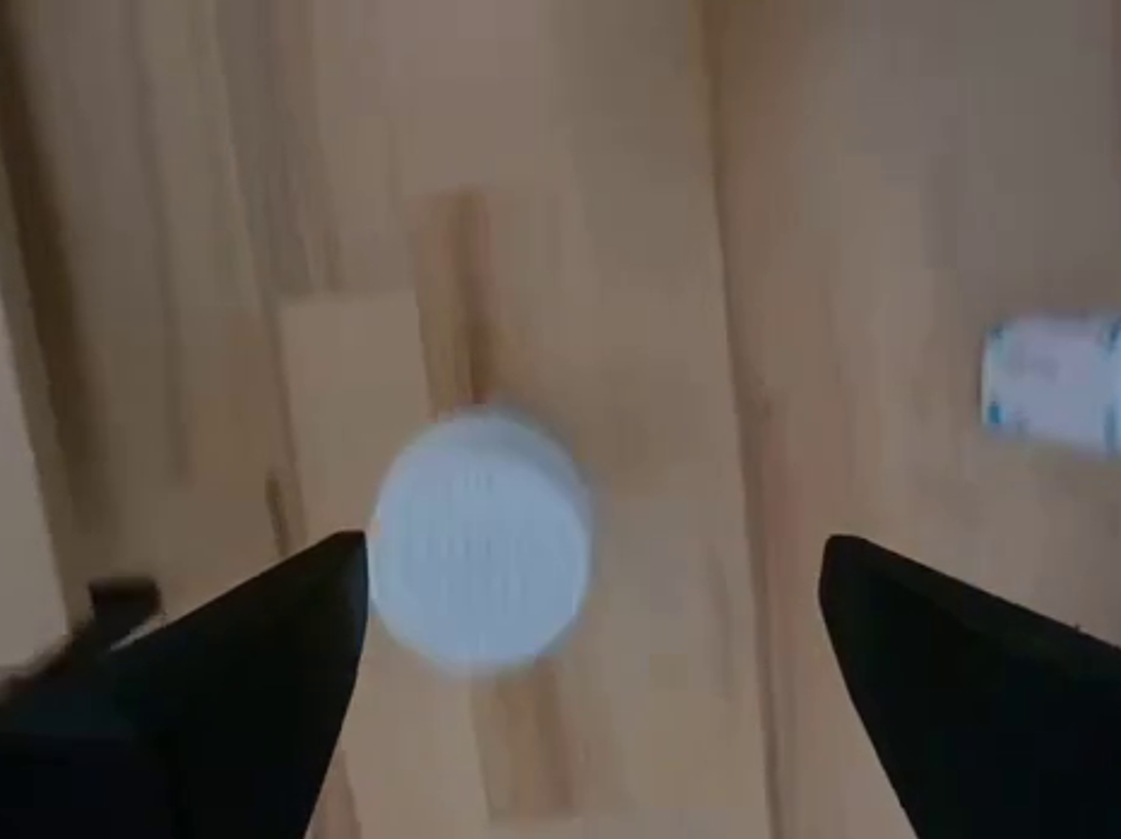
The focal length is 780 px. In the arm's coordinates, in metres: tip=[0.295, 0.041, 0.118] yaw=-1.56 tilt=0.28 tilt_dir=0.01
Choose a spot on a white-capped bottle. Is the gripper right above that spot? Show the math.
White-capped bottle: pixel (479, 534)
Spot straight below the gripper: (594, 528)
Error right in the picture ~ -0.021 m
Error up in the picture ~ -0.001 m
Picture right, in the arm's axes = (cos(yaw), sin(yaw)) = (cos(-1.56), sin(-1.56)) = (0.011, -1.000)
Picture up, in the arm's axes = (-sin(yaw), cos(yaw)) = (1.000, 0.011)
Move = error right * picture right + error up * picture up = -0.021 * (0.011, -1.000) + (-0.001) * (1.000, 0.011) = (-0.001, 0.021) m
New position = tip + move = (0.295, 0.041) + (-0.001, 0.021) = (0.294, 0.062) m
Length of the move = sqrt((-0.001)**2 + 0.021**2) = 0.021 m
Lined up (within 0.02 m)? 0.021 >= 0.02, so no
